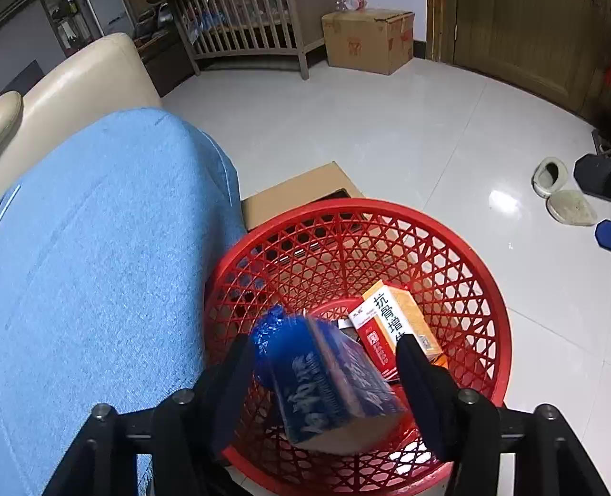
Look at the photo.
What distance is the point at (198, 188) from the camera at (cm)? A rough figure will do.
I'd say 24 centimetres.
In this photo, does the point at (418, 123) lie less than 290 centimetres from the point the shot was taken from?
Yep.
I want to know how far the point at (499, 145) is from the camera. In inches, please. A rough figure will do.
Depth: 41 inches.
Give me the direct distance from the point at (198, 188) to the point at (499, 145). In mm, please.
The distance is about 1321 millimetres.
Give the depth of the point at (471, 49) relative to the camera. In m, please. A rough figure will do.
Maybe 1.36 metres.
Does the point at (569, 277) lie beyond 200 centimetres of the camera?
Nope.
